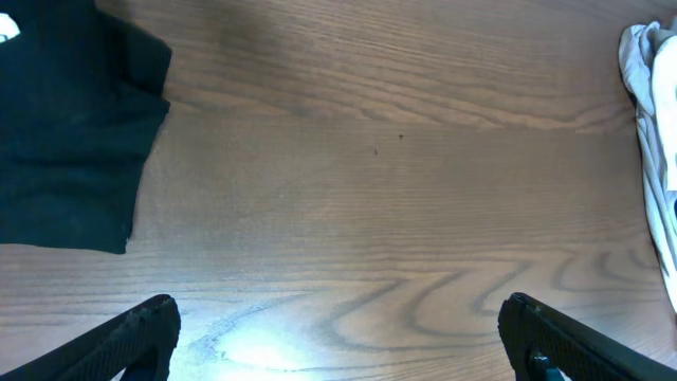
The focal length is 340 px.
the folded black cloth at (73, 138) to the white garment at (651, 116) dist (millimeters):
755
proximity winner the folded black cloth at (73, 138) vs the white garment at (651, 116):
folded black cloth
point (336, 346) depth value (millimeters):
349
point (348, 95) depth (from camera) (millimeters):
379
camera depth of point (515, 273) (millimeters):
443
